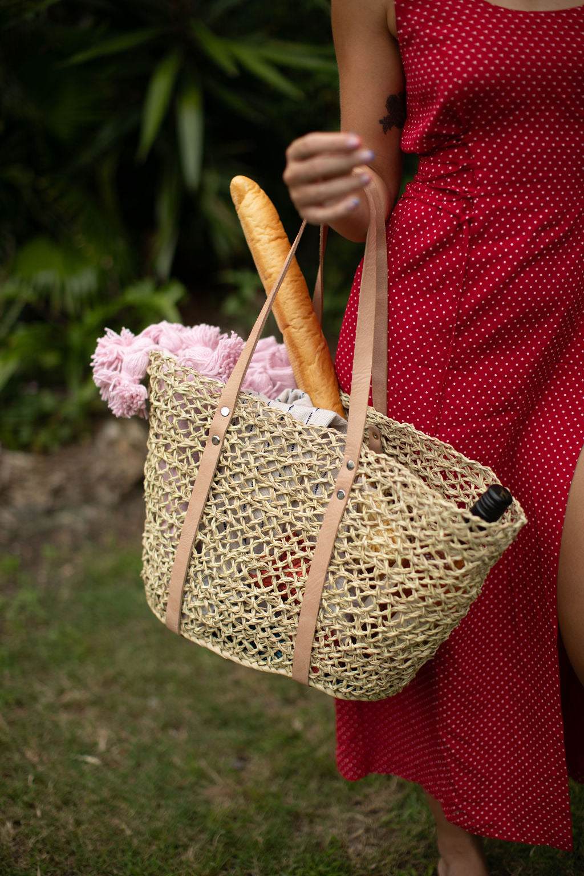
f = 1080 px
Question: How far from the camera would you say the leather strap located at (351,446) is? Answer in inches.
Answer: 36.3 inches.

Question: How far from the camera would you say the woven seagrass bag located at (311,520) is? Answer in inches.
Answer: 36.9 inches.

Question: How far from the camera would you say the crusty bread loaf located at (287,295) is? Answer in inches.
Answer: 41.5 inches.

